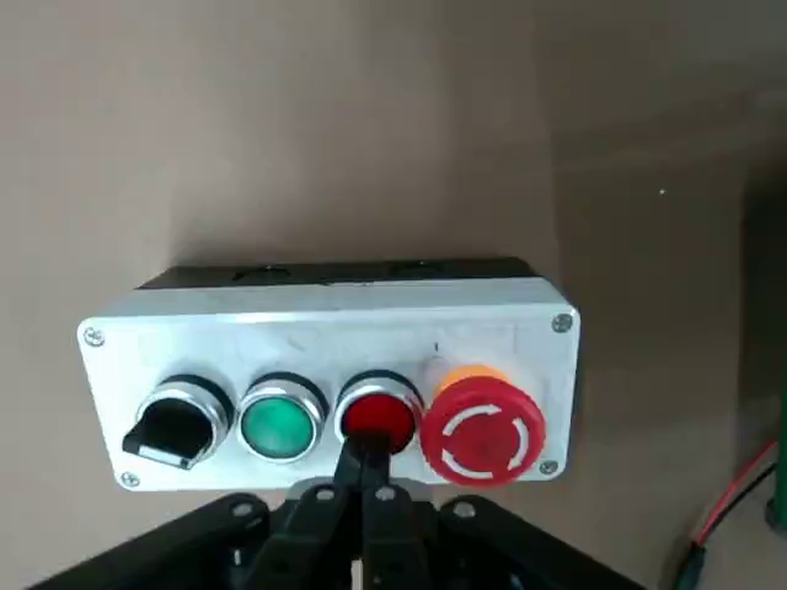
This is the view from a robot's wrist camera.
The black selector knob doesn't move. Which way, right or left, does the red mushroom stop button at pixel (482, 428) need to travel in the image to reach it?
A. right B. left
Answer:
B
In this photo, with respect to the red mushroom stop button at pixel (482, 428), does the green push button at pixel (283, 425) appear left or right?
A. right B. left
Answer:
B
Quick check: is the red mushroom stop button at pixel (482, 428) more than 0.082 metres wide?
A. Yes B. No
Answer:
B
